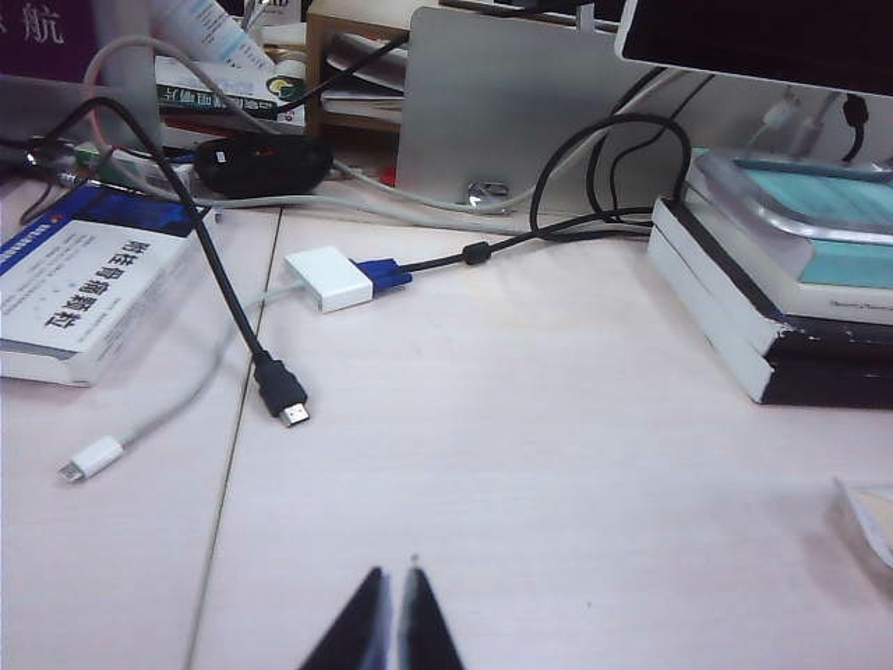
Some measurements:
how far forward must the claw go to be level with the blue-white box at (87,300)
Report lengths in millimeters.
Approx. 263 mm.
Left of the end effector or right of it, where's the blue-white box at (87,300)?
Left.
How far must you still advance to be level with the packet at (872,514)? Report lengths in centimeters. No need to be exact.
Approx. 20 cm.
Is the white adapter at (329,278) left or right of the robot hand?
Left.
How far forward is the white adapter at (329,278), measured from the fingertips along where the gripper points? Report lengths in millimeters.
Approx. 338 mm.
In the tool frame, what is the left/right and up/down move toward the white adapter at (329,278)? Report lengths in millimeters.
83 mm left, 98 mm down.
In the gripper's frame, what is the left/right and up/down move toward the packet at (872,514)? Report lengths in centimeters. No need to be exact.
24 cm right, 18 cm down.
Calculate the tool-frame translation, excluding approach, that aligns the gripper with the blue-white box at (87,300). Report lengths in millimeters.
206 mm left, 80 mm down.
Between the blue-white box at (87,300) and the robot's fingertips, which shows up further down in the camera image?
The robot's fingertips.
